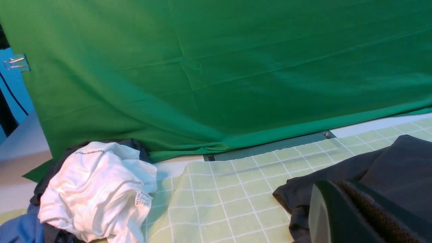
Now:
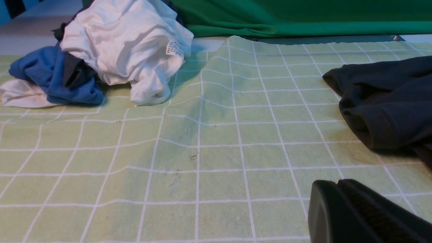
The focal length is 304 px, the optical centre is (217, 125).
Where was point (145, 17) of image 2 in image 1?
[112, 172]
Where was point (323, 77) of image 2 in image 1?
[273, 194]
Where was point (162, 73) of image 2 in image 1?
[134, 223]
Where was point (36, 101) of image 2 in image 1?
out of view
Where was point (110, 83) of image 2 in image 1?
[87, 240]
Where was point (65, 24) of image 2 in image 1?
[41, 194]
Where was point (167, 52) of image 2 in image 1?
[136, 205]
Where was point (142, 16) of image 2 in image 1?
[109, 173]
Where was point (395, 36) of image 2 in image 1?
[326, 133]
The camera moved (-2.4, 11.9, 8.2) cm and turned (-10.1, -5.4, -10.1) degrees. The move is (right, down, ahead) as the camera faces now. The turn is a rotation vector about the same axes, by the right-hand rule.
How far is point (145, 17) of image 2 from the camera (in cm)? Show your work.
Same point in image 1: (112, 172)
Lens distortion: small
With the camera's turn undone = (112, 172) rotated by (10.1, 5.4, 10.1) degrees = (142, 102)
Shift in y = 102 - 17 = 85 px
Pixels from centre = 102 - 125 = -23 px
Depth = (focal length * move down - pixels from centre * move ahead) / shift = (304 * 11.9 - (-23) * 8.2) / 85 = (3617.6 - (-188.6)) / 85 = 3806.2 / 85 = 44.8 cm
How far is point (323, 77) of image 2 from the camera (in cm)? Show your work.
Same point in image 1: (273, 194)
Lens distortion: small
With the camera's turn undone = (273, 194) rotated by (10.1, 5.4, 10.1) degrees = (293, 151)
Shift in y = 151 - 77 = 74 px
Pixels from centre = 151 - 125 = 26 px
Depth = (focal length * move down - pixels from centre * move ahead) / shift = (304 * 11.9 - 26 * 8.2) / 74 = (3617.6 - 213.2) / 74 = 3404.4 / 74 = 46.0 cm
